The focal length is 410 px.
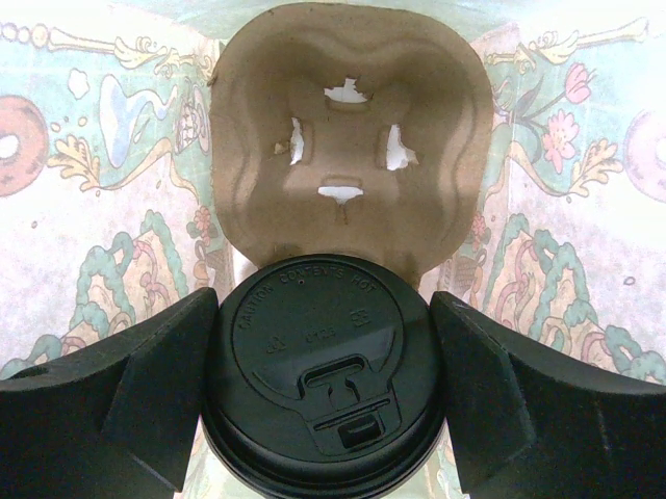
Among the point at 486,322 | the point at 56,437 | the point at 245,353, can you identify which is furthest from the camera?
the point at 245,353

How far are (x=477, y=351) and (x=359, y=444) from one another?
0.041m

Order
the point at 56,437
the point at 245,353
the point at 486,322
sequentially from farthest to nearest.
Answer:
1. the point at 245,353
2. the point at 486,322
3. the point at 56,437

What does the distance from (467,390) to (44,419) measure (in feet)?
0.318

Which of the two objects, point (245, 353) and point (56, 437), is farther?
point (245, 353)

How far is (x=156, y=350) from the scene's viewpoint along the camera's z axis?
9.8 centimetres

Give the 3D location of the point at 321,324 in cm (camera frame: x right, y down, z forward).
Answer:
(-0.3, 2.6, 14.0)

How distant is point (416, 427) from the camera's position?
11.5cm

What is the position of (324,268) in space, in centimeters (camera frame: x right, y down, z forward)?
(-0.3, 0.8, 16.0)

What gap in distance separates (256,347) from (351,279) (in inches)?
1.76

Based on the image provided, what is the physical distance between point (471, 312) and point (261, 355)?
66 mm

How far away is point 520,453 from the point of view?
0.270 ft

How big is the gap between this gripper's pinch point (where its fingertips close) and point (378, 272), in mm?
25

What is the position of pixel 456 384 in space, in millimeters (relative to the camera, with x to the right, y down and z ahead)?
(37, 41, 121)

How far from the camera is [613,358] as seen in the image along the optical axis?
0.357 ft

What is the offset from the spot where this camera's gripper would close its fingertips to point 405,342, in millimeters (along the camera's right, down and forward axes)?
(27, 12, -16)

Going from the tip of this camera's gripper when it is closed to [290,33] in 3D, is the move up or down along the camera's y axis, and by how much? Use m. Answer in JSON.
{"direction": "up", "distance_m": 0.094}

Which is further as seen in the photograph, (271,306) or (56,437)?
(271,306)

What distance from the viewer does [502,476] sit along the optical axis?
9.1cm

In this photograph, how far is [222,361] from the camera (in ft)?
0.419

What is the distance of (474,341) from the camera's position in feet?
0.353

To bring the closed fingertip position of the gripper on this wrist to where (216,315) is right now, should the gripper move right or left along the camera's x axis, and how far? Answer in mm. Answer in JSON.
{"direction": "left", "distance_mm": 38}

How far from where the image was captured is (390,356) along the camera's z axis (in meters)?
0.130

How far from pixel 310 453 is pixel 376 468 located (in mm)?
19

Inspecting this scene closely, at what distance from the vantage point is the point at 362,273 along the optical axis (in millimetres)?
158

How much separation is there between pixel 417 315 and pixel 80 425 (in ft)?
0.337

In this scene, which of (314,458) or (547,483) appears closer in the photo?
(547,483)
